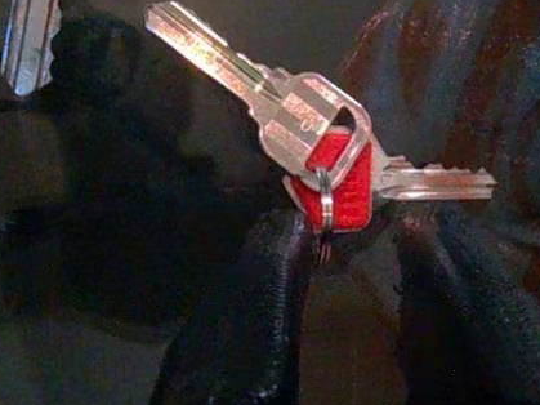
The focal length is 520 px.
Q1. Say how far the keys at pixel (x=322, y=151) is from pixel (x=367, y=181). Report lengths in cm.
A1. 1.2 centimeters

Q2. How far is pixel (x=235, y=34) located from pixel (x=160, y=383)? Report lengths in cm.
A2. 7.0 centimeters

Q3. Estimate the camera's range to pixel (x=160, y=383). Report lengths in cm.
A3. 6.4 centimeters

Q4. How far is the keys at pixel (x=322, y=151) from where the picture was taken? Report lengths in cm.
A4. 10.6 centimeters

